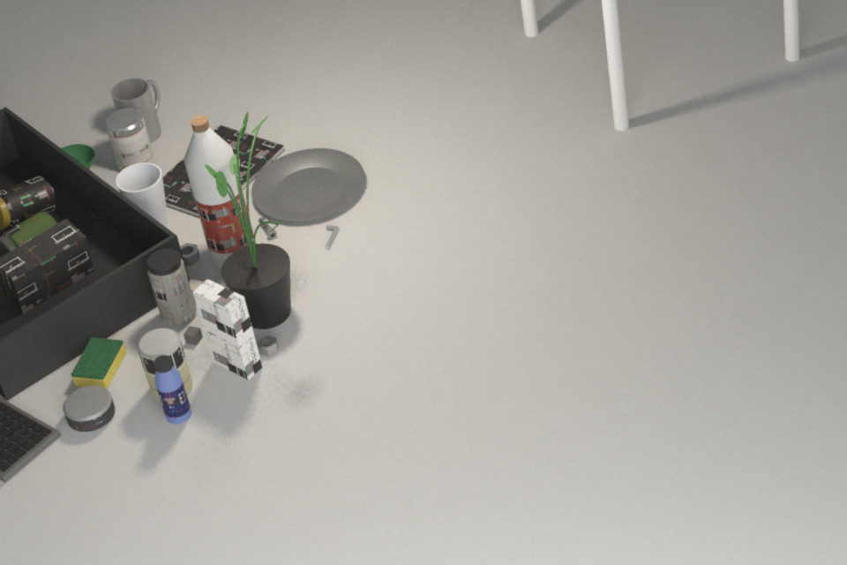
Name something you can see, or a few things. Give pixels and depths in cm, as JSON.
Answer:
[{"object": "mug", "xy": [139, 101], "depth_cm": 412.8}, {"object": "plate", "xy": [308, 184], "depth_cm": 401.7}]

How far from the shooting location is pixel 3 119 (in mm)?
4150

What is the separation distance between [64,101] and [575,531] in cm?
164.3

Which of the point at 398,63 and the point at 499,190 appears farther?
the point at 398,63

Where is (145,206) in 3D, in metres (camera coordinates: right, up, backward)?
(-0.518, 0.142, -3.921)

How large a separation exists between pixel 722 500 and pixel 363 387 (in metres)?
0.66

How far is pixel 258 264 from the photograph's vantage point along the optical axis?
145.28 inches

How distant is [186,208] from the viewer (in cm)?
400.1

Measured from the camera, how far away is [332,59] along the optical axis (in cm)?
432.6

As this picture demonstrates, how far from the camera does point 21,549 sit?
340.7cm

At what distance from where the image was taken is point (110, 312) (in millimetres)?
3746

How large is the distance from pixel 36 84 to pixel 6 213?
54.9cm

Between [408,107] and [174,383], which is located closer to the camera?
[174,383]

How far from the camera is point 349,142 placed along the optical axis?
410.4cm

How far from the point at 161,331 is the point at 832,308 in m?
1.14

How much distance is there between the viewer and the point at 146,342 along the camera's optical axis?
11.738ft

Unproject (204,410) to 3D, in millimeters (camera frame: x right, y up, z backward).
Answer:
(-374, -217, -3593)
